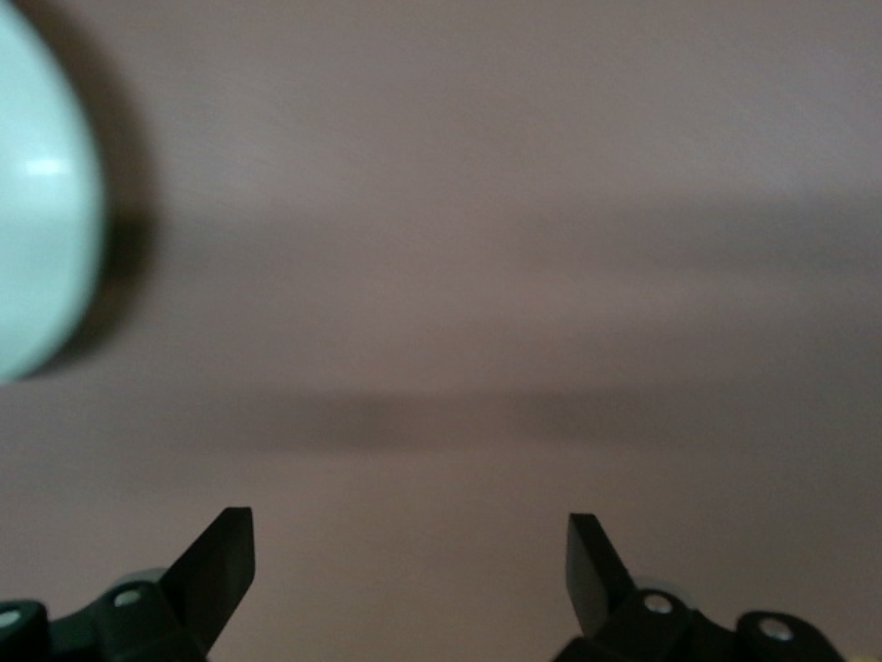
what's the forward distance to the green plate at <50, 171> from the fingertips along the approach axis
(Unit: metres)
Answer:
The green plate at <50, 171>: 0.09 m.
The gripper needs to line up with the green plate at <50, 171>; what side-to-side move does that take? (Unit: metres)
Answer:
Probably 0.17 m left.
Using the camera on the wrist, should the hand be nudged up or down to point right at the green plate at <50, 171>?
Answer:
Up.
